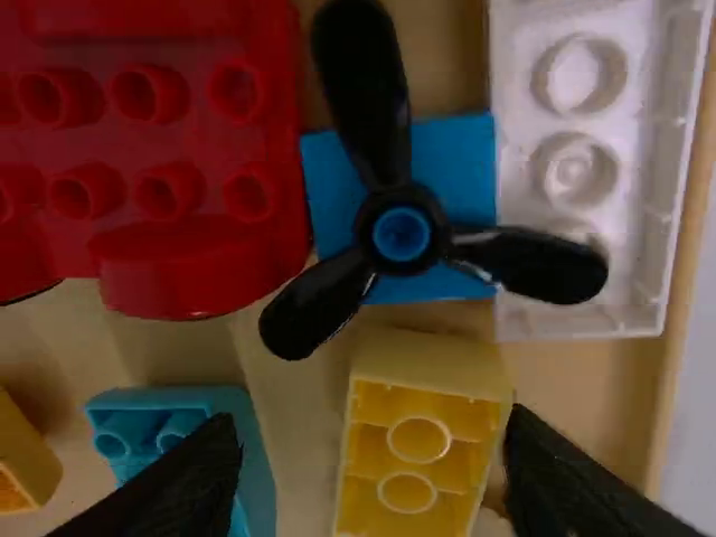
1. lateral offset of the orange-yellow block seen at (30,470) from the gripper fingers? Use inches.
3.4 inches to the left, approximately.
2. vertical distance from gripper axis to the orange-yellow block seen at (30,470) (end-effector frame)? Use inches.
A correction of 0.9 inches down.
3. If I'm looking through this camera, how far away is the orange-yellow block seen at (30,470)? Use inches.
About 4.4 inches.
